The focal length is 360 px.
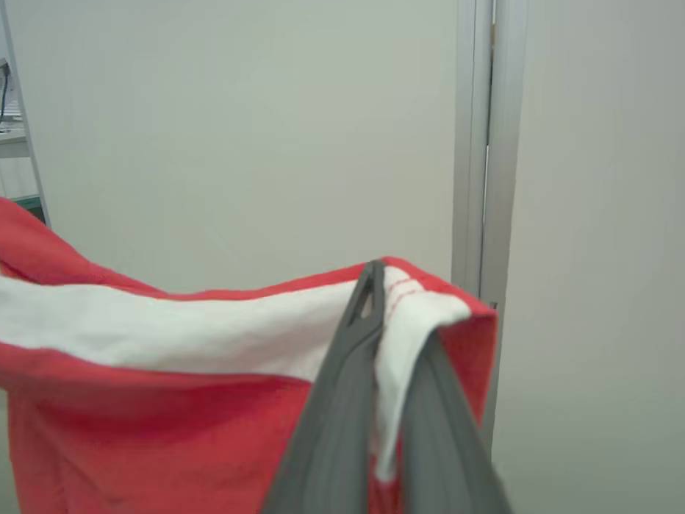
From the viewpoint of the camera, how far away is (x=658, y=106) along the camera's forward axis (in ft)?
1.013

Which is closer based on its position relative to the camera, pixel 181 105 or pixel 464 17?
pixel 464 17

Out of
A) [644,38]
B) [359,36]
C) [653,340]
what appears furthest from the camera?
[359,36]

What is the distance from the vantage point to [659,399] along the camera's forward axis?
37.2cm

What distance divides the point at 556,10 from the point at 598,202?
0.205 meters

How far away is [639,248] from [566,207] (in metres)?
0.088

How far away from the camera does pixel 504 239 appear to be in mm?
417

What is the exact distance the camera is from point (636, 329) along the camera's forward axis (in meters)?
0.367

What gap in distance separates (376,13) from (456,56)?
0.115 metres

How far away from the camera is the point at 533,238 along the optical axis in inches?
15.75

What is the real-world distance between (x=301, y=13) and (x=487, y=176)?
0.326 metres

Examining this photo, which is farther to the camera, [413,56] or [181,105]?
[181,105]

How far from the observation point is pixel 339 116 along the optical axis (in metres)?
0.485

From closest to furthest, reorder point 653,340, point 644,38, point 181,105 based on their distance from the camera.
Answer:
point 644,38, point 653,340, point 181,105

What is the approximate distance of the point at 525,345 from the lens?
43.7 cm

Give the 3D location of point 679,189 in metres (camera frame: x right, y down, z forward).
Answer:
(0.342, -0.069, 0.316)

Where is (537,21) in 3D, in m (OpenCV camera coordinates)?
(0.204, -0.248, 0.345)

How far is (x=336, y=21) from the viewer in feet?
1.493

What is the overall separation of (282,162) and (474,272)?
320 mm

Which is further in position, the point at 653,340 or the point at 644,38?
the point at 653,340

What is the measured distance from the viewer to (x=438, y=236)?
458mm

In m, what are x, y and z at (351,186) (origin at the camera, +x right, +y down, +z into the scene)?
(0.014, -0.099, 0.502)

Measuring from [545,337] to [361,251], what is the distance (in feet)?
0.887
